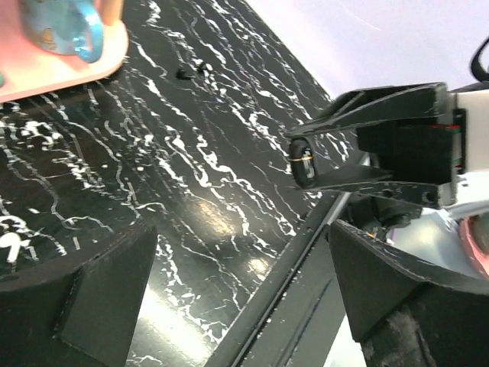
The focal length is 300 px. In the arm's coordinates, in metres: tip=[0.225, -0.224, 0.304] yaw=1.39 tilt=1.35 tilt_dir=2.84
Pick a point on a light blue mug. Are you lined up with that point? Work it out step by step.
Light blue mug: at (65, 27)
Going straight down, the gripper lands at: (137, 289)
Gap right in the picture: about -0.153 m
Gap up in the picture: about 0.293 m
Picture right, in the arm's axes = (cos(yaw), sin(yaw)) = (cos(1.39), sin(1.39)) = (0.180, 0.984)
Picture up, in the arm's axes = (-sin(yaw), cos(yaw)) = (-0.984, 0.180)
Move = gap right * picture right + gap up * picture up = -0.153 * (0.180, 0.984) + 0.293 * (-0.984, 0.180) = (-0.316, -0.098) m
Goal = tip + move = (0.225, -0.224) + (-0.316, -0.098) = (-0.091, -0.322) m
Distance to move = sqrt((-0.316)^2 + (-0.098)^2) = 0.331 m
Lined up (within 0.02 m)? 0.331 >= 0.02, so no
